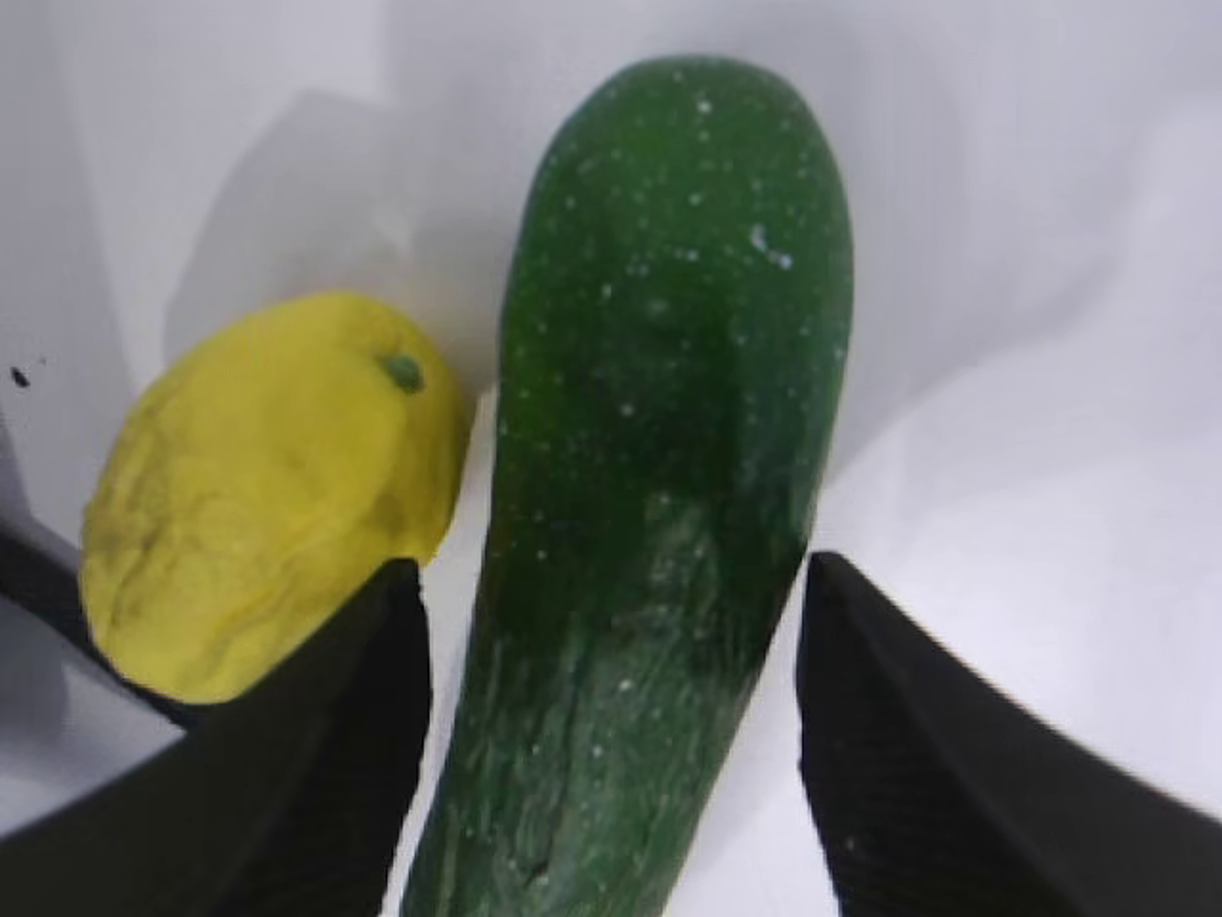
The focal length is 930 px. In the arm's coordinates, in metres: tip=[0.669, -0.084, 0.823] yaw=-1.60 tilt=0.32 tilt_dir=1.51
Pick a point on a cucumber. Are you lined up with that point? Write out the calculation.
Cucumber: pixel (680, 297)
Spot straight below the gripper: (606, 620)
Offset right in the image ≈ 0.008 m
Offset up in the image ≈ 0.044 m
Image right, in the arm's axes = (cos(yaw), sin(yaw)) = (cos(-1.60), sin(-1.60)) = (-0.029, -1.000)
Image up, in the arm's axes = (-sin(yaw), cos(yaw)) = (1.000, -0.029)
Move = offset right * image right + offset up * image up = 0.008 * (-0.029, -1.000) + 0.044 * (1.000, -0.029) = (0.044, -0.009) m
Goal = tip + move = (0.669, -0.084) + (0.044, -0.009) = (0.713, -0.093) m
Distance to move = sqrt(0.044^2 + (-0.009)^2) = 0.045 m
Lined up (within 0.02 m)? 0.045 >= 0.02, so no
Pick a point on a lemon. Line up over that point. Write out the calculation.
Lemon: pixel (291, 459)
Spot straight below the gripper: (606, 620)
Offset right in the image ≈ -0.040 m
Offset up in the image ≈ 0.020 m
Image right, in the arm's axes = (cos(yaw), sin(yaw)) = (cos(-1.60), sin(-1.60)) = (-0.029, -1.000)
Image up, in the arm's axes = (-sin(yaw), cos(yaw)) = (1.000, -0.029)
Move = offset right * image right + offset up * image up = -0.040 * (-0.029, -1.000) + 0.020 * (1.000, -0.029) = (0.021, 0.039) m
Goal = tip + move = (0.669, -0.084) + (0.021, 0.039) = (0.690, -0.045) m
Distance to move = sqrt(0.021^2 + 0.039^2) = 0.044 m
Lined up to begin with (within 0.02 m)? 0.044 >= 0.02, so no
